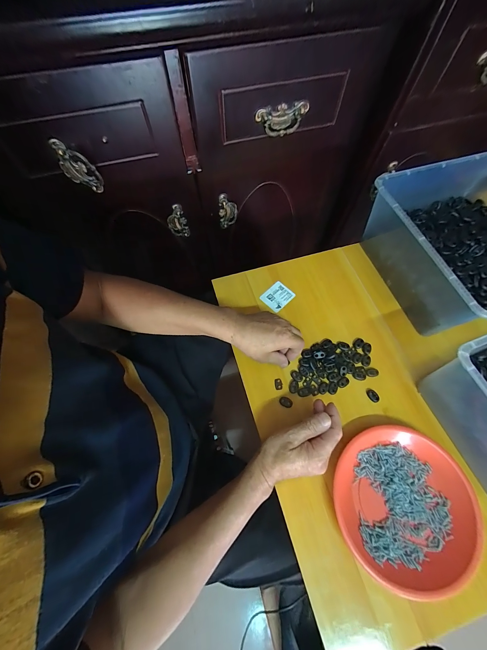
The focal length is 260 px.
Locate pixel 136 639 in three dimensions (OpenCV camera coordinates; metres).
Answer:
(-0.108, 0.317, 0.259)

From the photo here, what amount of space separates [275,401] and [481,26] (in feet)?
2.067

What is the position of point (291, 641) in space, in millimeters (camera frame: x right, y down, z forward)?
(94, 611, 496)

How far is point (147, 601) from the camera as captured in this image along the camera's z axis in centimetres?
27.7

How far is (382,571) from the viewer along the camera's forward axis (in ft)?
1.075

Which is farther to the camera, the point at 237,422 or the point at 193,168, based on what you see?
the point at 237,422

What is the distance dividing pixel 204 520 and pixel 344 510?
0.198 metres

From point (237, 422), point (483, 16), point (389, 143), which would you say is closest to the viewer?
point (483, 16)

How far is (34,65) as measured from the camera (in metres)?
0.291

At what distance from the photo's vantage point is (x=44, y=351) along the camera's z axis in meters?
0.229

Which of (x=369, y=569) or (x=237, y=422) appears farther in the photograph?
(x=237, y=422)

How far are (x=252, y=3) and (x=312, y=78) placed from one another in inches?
4.98

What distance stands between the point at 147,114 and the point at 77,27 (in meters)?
0.107

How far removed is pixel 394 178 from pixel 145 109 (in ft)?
1.417

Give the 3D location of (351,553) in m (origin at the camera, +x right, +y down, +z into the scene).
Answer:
(0.144, 0.304, 0.340)

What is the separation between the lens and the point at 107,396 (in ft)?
0.960

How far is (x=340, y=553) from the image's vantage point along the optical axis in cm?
34.4

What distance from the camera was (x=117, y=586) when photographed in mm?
282

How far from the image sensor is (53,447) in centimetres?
21.2

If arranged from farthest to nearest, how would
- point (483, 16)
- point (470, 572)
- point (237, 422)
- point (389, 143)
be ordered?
point (237, 422), point (389, 143), point (483, 16), point (470, 572)

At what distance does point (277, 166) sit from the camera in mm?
528

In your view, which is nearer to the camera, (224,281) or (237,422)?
(224,281)

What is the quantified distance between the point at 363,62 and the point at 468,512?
663mm
